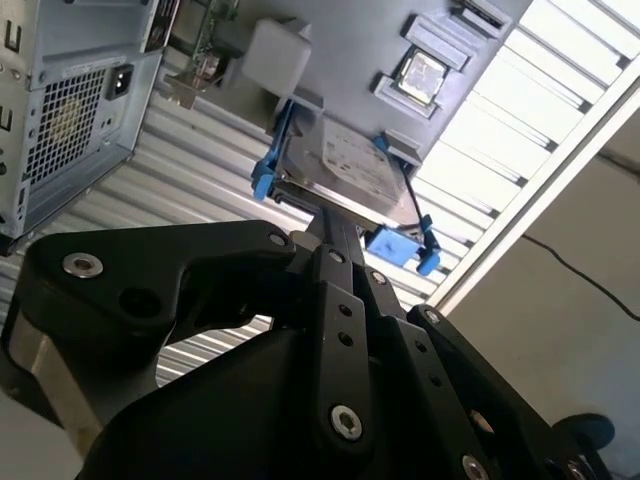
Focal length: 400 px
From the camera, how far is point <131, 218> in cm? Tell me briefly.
Somewhere near 40.0 centimetres.
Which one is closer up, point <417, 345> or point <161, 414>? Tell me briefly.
Looks like point <161, 414>.
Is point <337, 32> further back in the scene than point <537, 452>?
Yep
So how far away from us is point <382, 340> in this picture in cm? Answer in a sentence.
It's 9.8 centimetres away.
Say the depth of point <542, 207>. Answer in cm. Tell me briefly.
Looks like 38.9 centimetres.
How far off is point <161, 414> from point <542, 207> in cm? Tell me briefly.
Somewhere around 41.5 centimetres.
